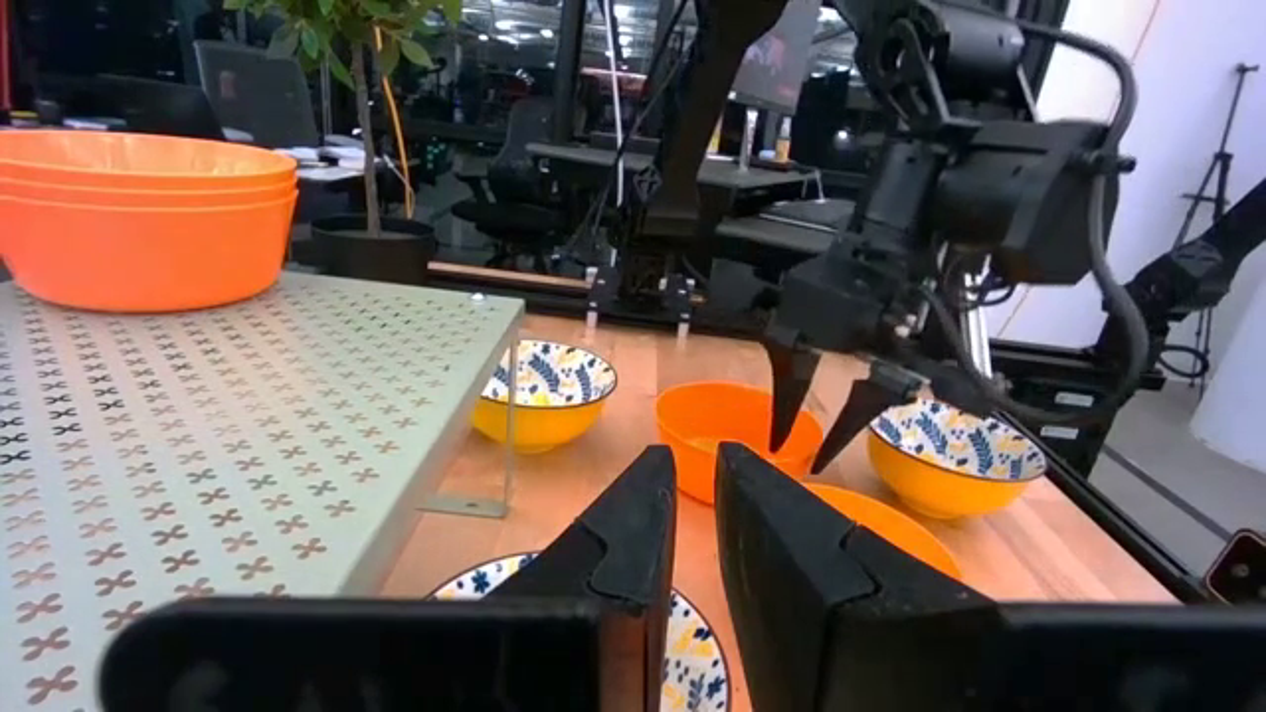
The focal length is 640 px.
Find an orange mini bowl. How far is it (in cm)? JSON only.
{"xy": [99, 258], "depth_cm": 25.1}
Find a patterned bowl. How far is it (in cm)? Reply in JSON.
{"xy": [697, 675], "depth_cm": 23.5}
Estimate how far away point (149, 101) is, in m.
1.444
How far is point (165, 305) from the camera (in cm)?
27.1
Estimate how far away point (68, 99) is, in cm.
140.4
